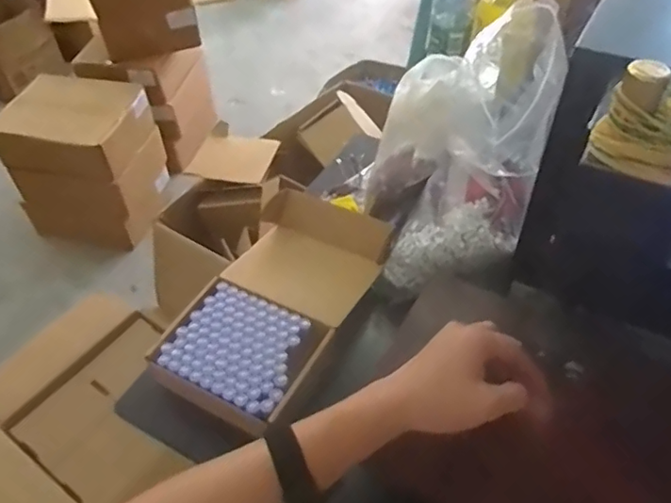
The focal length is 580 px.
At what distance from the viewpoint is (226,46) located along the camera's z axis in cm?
260.4

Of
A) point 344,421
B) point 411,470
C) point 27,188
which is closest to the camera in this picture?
point 344,421

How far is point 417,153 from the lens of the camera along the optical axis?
2.417 feet

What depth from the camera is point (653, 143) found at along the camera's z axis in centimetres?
31.9

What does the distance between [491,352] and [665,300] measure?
0.667 feet

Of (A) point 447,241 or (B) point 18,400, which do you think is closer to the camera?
(A) point 447,241

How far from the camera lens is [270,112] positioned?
215.0 cm

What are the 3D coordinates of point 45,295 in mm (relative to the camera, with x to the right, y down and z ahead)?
(-803, 121, 1604)

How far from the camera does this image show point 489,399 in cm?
43.1

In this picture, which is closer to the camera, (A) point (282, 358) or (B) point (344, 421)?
(B) point (344, 421)

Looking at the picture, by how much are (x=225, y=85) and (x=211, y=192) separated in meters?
1.358

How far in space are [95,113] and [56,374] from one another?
731 millimetres

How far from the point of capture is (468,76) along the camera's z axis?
1.796 feet

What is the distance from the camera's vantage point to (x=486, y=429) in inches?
20.52

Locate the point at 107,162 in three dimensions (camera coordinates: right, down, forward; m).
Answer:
(-0.609, -0.238, 1.550)

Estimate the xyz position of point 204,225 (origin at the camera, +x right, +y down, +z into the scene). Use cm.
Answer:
(-28.4, -5.6, 125.0)

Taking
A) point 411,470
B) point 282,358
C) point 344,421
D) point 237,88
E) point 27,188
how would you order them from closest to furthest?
1. point 344,421
2. point 411,470
3. point 282,358
4. point 27,188
5. point 237,88

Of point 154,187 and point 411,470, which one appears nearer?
point 411,470

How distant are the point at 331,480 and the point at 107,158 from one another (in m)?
1.332

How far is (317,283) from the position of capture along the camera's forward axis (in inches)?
29.17

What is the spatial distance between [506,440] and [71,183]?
58.27 inches

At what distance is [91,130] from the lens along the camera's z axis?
1518 mm

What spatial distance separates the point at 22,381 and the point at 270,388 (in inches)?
30.94
